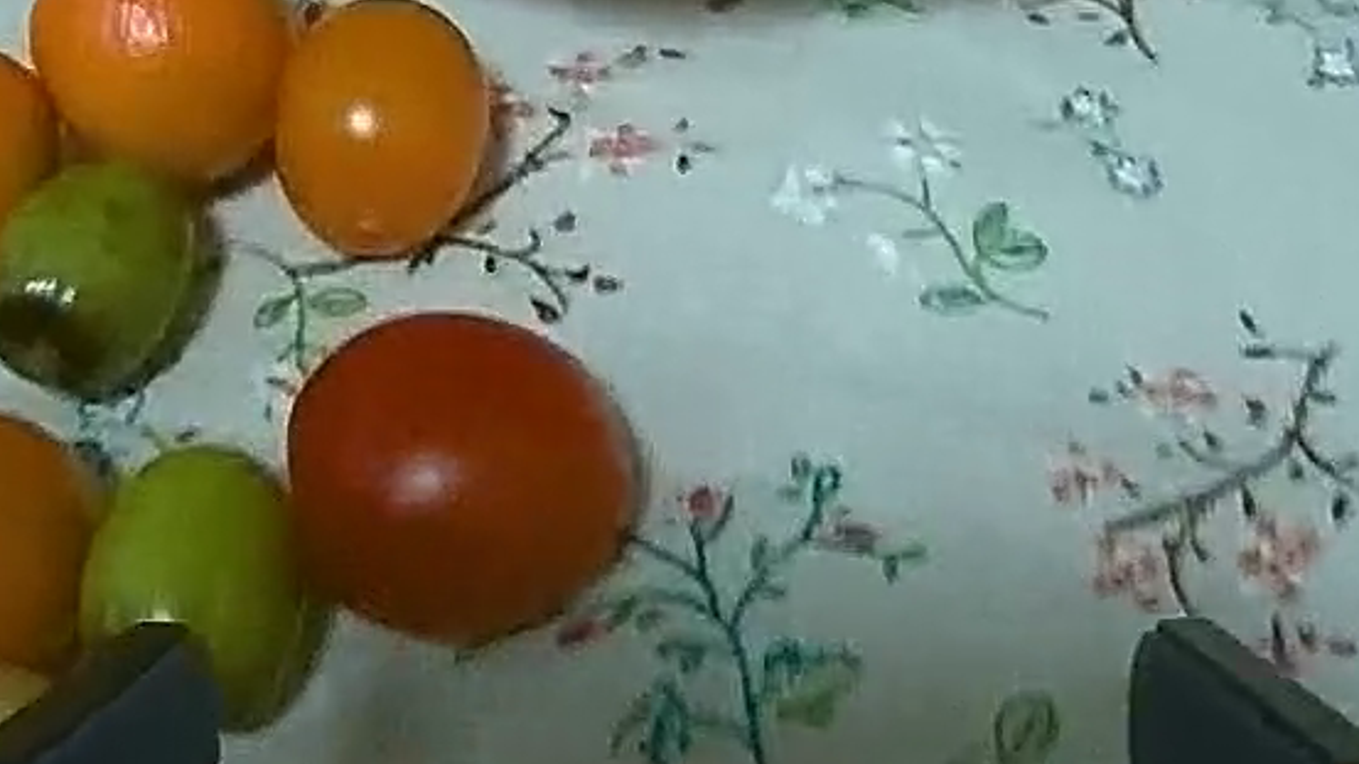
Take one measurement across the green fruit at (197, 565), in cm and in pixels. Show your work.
Physical size ≈ 2.8 cm
Opposite edges: (109, 511), (314, 637)
Apparent size = √((314 - 109)² + (637 - 511)²) = 241 px
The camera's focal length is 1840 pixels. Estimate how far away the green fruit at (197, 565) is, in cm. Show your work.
Distance from the camera = focal length · physical size / apparent size = 1840 · 2.8 / 241 = 21.4 cm
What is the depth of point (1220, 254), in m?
0.26
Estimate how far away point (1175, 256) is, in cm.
26.0
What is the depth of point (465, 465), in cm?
20.5
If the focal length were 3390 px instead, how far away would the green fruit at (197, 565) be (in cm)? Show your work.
Distance from the camera = focal length · physical size / apparent size = 3390 · 2.8 / 241 = 39.4 cm
